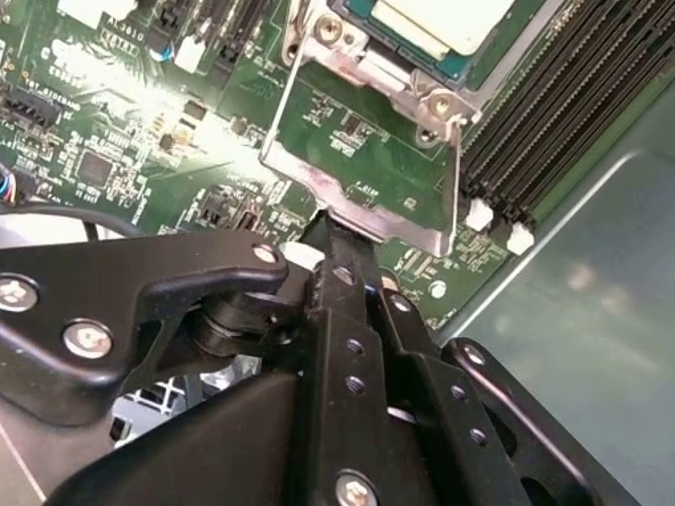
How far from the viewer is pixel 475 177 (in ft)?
0.661

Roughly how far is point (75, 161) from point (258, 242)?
0.112m

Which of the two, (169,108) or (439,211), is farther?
(439,211)

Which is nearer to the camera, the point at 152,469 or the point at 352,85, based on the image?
the point at 152,469

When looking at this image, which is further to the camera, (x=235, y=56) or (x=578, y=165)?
(x=578, y=165)

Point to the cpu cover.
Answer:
(453, 174)

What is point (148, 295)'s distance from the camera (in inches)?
3.27

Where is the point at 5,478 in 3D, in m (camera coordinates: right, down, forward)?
(-0.041, 0.028, 0.061)

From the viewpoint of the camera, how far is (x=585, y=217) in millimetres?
204

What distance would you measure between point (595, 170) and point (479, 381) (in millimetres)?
130

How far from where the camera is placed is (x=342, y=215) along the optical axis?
16.6cm

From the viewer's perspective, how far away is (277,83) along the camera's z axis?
0.597 ft

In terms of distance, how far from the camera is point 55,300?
70 mm

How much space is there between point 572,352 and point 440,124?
9.0 cm

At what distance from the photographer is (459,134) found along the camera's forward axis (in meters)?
0.192

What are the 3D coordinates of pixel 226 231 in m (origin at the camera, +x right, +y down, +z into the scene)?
(-0.024, -0.005, 0.115)

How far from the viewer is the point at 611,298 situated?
17.6 centimetres
